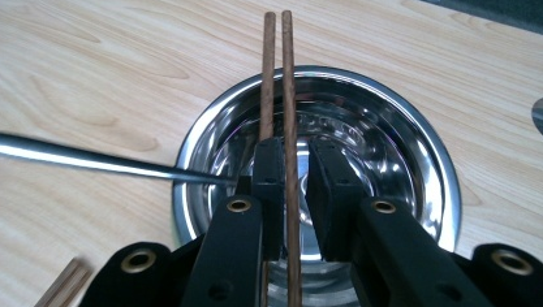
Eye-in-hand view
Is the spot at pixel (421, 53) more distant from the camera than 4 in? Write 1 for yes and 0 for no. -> 1
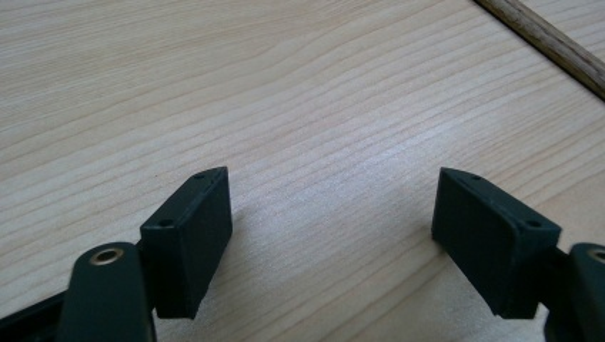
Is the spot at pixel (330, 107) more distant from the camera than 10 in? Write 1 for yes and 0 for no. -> 0
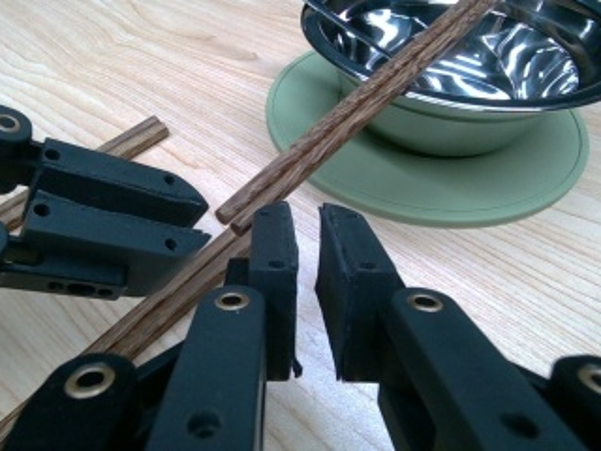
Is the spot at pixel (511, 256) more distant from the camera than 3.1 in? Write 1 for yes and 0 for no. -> 1
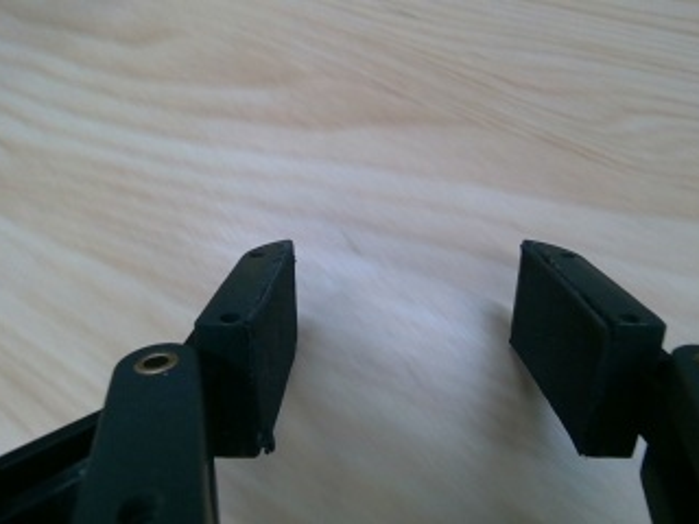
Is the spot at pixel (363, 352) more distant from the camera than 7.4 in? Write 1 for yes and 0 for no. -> 0
